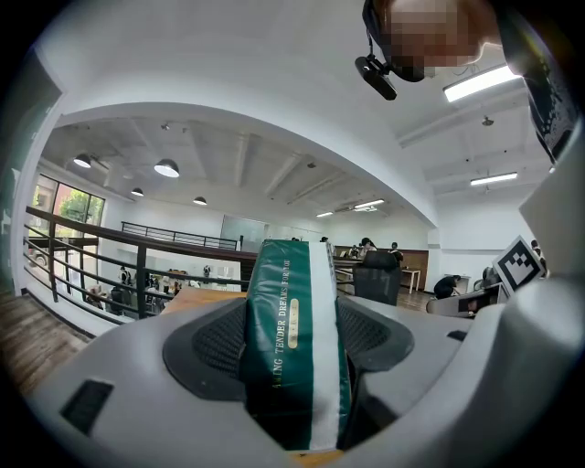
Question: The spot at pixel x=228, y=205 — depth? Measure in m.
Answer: It's 6.01 m away.

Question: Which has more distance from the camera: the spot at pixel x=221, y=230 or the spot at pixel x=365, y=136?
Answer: The spot at pixel x=221, y=230 is further away.

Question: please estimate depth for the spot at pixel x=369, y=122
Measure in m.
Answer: Estimated at 1.82 m.

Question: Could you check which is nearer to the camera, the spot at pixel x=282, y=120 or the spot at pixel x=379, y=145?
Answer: The nearer one is the spot at pixel x=282, y=120.

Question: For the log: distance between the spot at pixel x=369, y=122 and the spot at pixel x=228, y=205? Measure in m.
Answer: Looks like 6.02 m.

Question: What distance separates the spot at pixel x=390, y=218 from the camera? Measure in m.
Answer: About 4.65 m.

